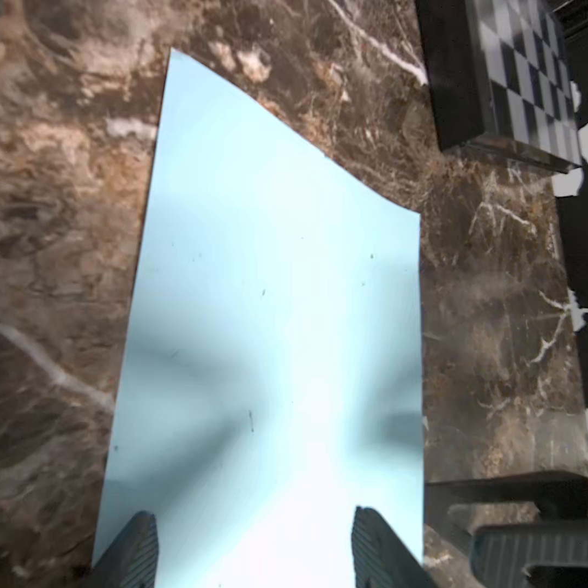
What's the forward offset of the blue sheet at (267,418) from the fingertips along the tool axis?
about 3.6 centimeters
